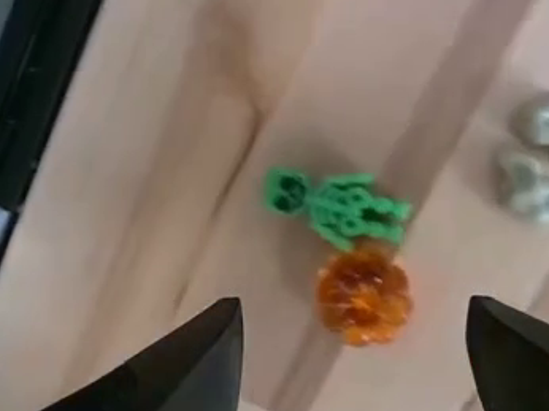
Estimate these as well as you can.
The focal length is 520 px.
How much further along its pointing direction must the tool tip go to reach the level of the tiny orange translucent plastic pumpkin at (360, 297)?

1.4 cm.

